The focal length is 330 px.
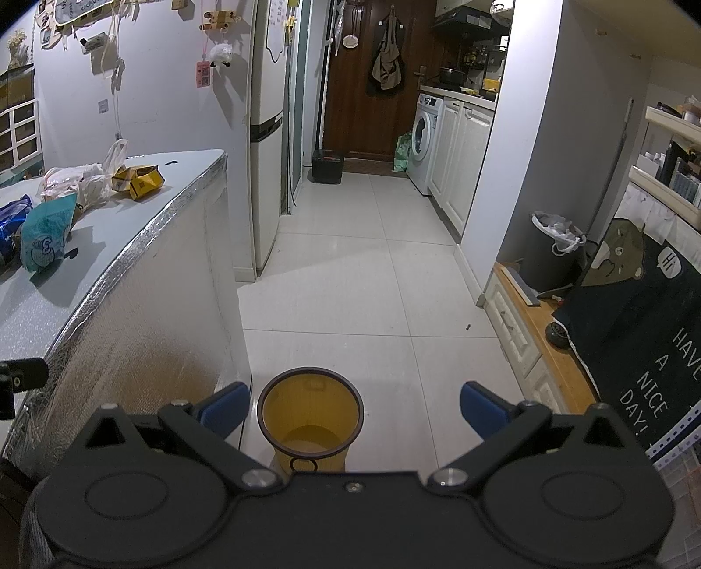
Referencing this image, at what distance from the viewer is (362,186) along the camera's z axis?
2597mm

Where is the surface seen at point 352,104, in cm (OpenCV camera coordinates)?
(-6.3, -193.7, 276.0)

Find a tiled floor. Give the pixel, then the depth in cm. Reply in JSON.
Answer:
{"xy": [373, 280], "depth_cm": 160.0}

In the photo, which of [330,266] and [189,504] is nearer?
[189,504]

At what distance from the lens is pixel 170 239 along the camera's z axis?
395mm

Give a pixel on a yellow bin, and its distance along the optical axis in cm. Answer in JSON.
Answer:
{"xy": [310, 416], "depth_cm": 93.1}

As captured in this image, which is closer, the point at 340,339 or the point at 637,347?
the point at 637,347

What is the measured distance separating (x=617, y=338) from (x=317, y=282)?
126.9 cm

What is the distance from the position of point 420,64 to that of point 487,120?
5.713 feet

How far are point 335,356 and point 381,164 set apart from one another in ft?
8.313

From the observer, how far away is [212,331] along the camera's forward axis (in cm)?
62.0

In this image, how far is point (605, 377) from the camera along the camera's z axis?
0.772 meters

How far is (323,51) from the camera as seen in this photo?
7.089 feet

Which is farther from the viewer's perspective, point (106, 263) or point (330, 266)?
point (330, 266)

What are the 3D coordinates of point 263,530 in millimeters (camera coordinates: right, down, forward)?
(-15, 37, 42)

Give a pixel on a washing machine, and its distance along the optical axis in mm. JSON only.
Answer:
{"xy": [423, 140], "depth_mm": 2412}

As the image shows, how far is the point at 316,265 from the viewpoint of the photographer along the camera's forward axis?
1.654 metres

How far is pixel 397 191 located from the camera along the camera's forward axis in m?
2.612

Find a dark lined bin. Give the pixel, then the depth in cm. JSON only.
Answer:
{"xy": [554, 252], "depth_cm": 109.5}

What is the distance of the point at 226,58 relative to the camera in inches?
31.83

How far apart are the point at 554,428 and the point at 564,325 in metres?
1.125

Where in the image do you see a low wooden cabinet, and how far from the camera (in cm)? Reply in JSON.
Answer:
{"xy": [538, 345], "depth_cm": 103.7}

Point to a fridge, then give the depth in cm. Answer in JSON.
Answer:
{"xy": [267, 131], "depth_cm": 119.9}
